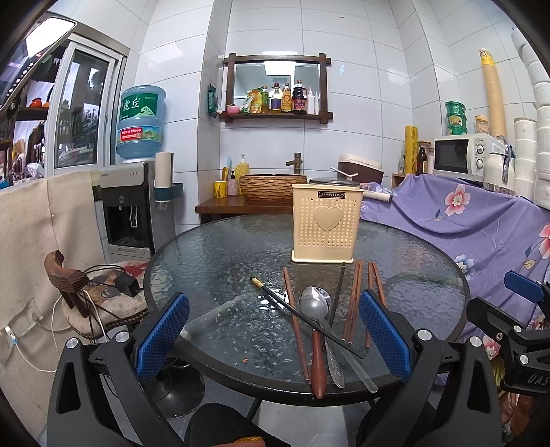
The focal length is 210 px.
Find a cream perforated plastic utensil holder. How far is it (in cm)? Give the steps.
Position in the image: (325, 213)
Opposite edges: (293, 223), (358, 224)
Span in pixels = √((358 - 293)² + (224 - 223)²) = 65 px
Real span ≈ 13.1 cm
Depth = focal length · real span / span in pixels = 210 · 13.1 / 65 = 42.3 cm
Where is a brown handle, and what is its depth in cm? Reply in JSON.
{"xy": [318, 374], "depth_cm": 16.8}
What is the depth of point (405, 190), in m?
1.10
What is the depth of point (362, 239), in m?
0.58
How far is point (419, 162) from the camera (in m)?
1.07
